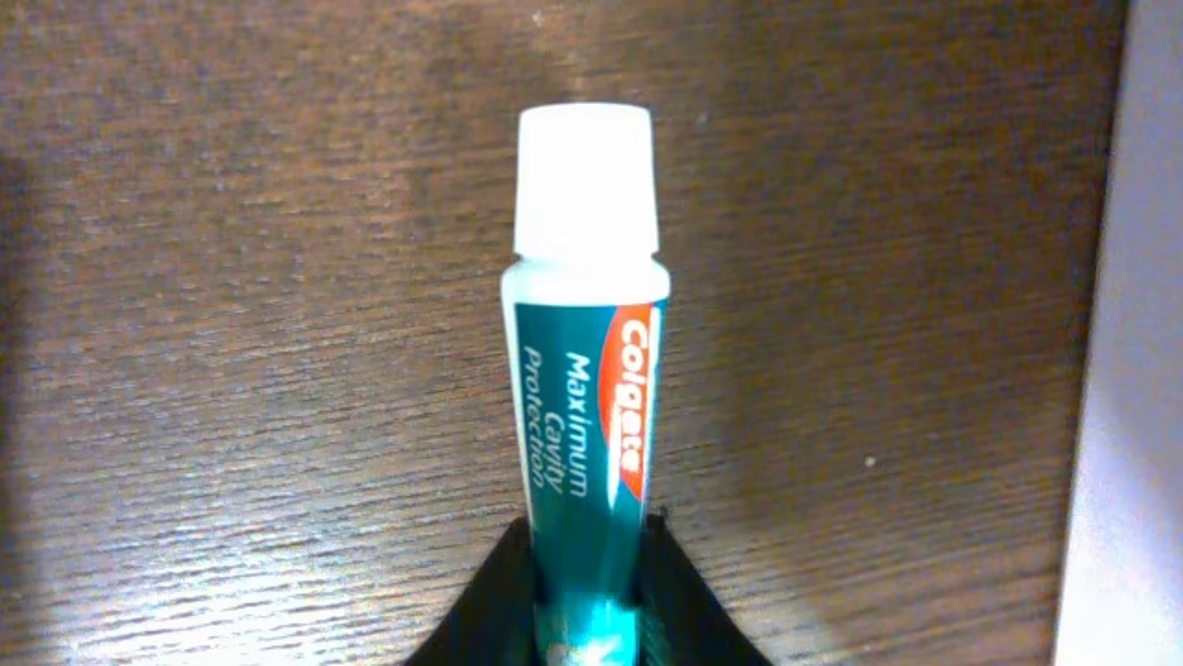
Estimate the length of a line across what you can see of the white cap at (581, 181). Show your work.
True size ≈ 1.7 cm
Endpoints: (518, 181), (653, 181)
Size in the image = 653 − 518 = 135 px
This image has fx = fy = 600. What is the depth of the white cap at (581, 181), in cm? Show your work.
Distance from the camera = focal length × true size / size in the image = 600 × 1.7 / 135 = 7.6 cm
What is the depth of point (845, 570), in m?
0.104
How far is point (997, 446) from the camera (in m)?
0.102
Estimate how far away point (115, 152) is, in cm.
8.6
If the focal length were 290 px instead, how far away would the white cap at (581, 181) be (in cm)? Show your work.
Distance from the camera = focal length × true size / size in the image = 290 × 1.7 / 135 = 3.7 cm
